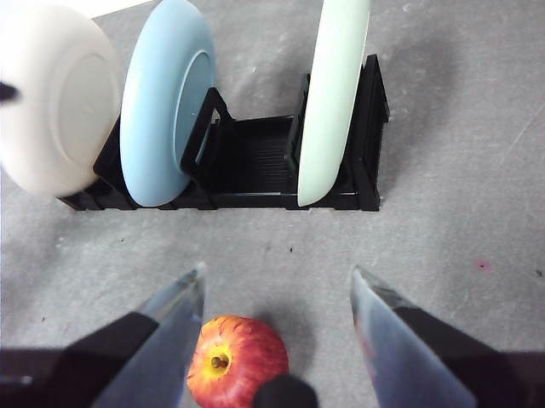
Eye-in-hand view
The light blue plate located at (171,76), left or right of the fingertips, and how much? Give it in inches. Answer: Left 3.3 inches
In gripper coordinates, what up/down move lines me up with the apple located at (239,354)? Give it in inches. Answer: Down 4.7 inches
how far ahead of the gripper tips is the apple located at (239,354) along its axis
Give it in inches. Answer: 3.6 inches
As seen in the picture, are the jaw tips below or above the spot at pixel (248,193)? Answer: Below
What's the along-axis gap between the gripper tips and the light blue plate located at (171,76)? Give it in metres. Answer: 0.199 metres
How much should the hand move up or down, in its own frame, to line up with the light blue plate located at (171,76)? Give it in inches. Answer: Up 2.2 inches
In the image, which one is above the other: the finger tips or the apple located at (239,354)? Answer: The finger tips
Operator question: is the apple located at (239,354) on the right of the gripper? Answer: No
